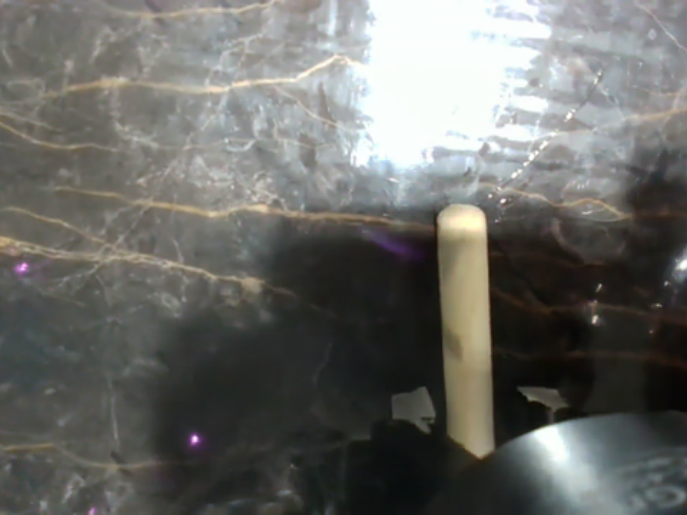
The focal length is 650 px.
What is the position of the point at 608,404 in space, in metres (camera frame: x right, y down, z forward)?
(0.087, 0.048, 0.211)

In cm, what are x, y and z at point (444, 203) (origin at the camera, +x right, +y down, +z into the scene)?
(3.2, -1.7, 20.4)

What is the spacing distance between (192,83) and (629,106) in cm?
13.4

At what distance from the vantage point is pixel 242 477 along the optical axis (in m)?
0.22

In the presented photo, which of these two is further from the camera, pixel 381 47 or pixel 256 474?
pixel 256 474

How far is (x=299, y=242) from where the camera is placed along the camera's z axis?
0.21 metres

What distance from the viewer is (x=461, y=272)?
18.9 cm

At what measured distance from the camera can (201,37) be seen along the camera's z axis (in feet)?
0.66

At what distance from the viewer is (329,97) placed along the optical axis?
20.1 centimetres

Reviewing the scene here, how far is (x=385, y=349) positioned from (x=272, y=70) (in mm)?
95

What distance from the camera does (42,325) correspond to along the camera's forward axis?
21.6 cm

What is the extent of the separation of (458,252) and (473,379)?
3.8cm

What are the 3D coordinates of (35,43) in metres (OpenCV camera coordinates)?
(-0.094, -0.065, 0.202)

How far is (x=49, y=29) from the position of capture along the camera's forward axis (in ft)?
0.66

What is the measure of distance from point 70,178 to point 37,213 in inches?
0.63

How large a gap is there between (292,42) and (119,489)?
0.16 m

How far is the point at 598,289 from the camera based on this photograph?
20.6cm

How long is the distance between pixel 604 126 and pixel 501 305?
6.4 centimetres

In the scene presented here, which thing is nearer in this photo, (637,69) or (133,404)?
(637,69)

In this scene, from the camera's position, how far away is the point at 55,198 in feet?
0.69
